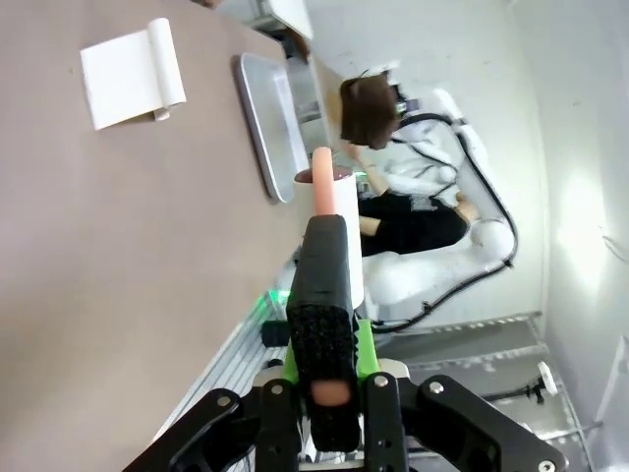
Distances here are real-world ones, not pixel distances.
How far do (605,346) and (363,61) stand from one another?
3649mm

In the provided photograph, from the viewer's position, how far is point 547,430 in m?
2.394

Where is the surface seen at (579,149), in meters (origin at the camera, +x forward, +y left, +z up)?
(2.301, -2.135, 0.862)

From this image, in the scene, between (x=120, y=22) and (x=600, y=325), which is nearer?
(x=120, y=22)

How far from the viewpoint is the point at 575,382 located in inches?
103.26

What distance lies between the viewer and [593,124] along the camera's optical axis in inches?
77.69

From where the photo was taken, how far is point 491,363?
3444mm

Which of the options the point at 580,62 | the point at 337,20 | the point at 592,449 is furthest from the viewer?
the point at 337,20

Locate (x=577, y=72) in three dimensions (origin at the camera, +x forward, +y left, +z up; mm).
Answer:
(1974, -1986, 1410)

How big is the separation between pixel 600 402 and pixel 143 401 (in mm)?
3230

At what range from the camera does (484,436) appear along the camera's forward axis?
0.083 metres

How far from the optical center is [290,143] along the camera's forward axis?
987 millimetres

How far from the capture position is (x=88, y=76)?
307 millimetres

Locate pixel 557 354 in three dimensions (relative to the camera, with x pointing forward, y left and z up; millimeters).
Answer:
(3097, -2521, -1068)

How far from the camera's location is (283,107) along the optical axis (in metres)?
0.968

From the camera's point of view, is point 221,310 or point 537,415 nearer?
point 221,310

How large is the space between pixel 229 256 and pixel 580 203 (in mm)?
3047

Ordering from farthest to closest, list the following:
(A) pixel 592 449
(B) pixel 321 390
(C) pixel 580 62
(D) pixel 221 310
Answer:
(A) pixel 592 449, (C) pixel 580 62, (D) pixel 221 310, (B) pixel 321 390

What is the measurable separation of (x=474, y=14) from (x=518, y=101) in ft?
3.509

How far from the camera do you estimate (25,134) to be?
0.236 meters

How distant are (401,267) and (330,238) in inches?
34.14

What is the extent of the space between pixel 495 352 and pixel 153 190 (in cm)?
403.3

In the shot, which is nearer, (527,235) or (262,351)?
(262,351)
